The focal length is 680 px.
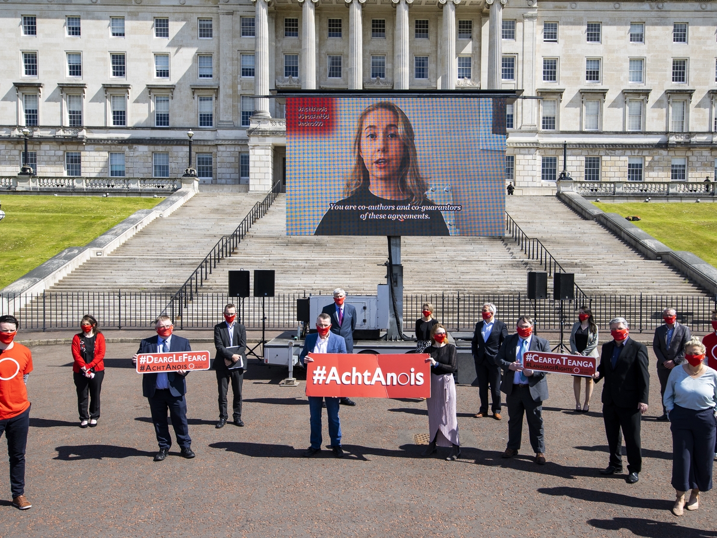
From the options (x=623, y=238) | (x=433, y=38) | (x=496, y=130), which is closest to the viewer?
(x=496, y=130)

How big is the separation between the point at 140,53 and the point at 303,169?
1912 inches

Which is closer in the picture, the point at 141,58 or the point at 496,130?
the point at 496,130

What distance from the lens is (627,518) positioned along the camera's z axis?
24.1ft

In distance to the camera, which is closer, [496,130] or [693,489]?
[693,489]

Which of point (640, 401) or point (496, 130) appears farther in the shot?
point (496, 130)

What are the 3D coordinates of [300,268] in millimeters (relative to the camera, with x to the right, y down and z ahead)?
(-2433, -39, 28926)

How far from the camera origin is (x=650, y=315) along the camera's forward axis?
958 inches

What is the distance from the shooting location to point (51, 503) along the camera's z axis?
786 cm

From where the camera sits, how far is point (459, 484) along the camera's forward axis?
8.40 metres

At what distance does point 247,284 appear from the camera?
18.7 m

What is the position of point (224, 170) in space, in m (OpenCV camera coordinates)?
(-11.32, -8.37, 57.98)

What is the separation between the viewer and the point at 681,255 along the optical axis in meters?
28.6

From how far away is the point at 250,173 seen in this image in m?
52.2

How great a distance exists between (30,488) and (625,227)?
30.7m

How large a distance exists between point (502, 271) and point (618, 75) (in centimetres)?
3763

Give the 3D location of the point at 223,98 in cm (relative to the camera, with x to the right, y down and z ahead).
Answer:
(-1133, -1433, 5776)

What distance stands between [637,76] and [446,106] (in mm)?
49231

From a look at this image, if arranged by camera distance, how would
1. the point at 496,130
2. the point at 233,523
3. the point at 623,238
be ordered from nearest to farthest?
1. the point at 233,523
2. the point at 496,130
3. the point at 623,238

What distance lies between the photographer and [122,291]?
26.8 m

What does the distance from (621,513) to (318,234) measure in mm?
9417

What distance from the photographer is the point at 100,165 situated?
58.4m

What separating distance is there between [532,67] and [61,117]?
40.0 m
